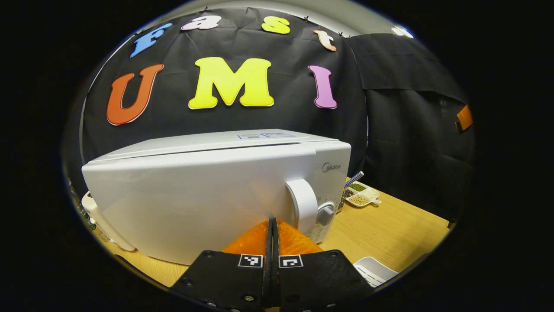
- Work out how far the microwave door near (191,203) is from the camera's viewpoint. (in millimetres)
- 100 mm
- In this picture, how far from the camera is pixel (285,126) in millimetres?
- 562 mm
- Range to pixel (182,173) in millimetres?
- 92 mm
